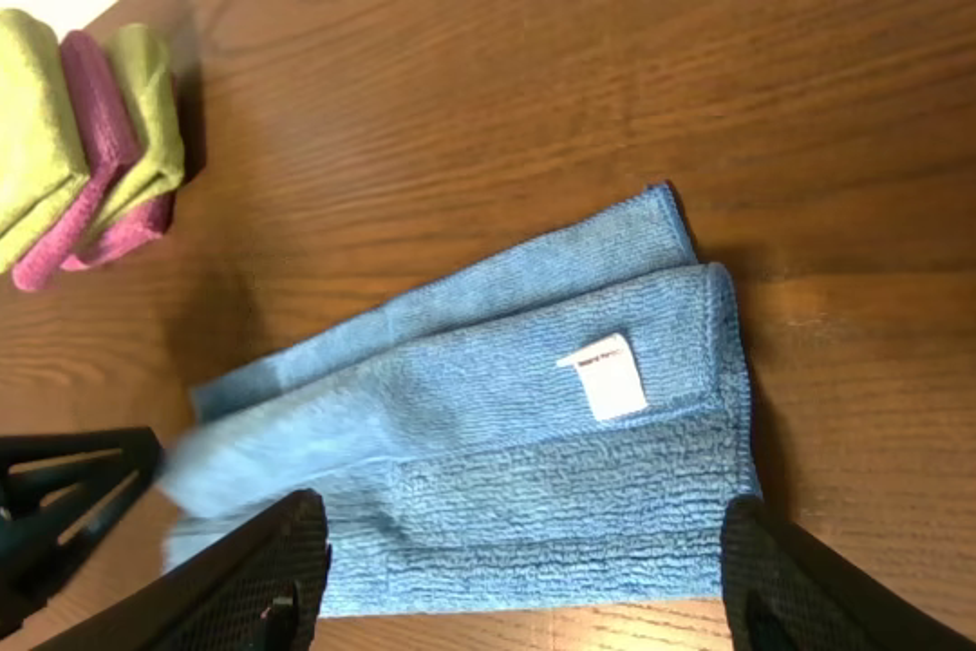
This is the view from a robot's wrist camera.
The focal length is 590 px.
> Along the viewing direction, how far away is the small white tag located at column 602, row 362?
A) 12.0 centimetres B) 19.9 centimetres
B)
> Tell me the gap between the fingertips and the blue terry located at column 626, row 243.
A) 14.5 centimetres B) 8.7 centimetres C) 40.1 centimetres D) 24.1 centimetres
A)
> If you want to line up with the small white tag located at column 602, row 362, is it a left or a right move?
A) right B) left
A)
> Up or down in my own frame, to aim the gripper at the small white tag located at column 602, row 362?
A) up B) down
B)
